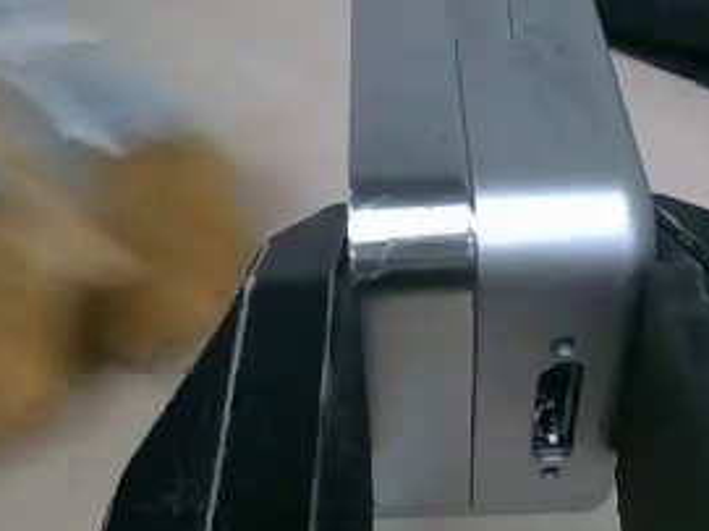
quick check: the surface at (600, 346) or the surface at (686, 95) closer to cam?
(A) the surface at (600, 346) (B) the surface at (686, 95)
A
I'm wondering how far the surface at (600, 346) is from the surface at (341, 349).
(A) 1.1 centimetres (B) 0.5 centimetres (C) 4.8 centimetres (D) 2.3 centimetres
D
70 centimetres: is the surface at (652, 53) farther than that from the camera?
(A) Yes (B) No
B
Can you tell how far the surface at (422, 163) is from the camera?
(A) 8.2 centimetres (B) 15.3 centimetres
A
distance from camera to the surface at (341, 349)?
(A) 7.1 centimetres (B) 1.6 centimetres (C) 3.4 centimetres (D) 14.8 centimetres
A
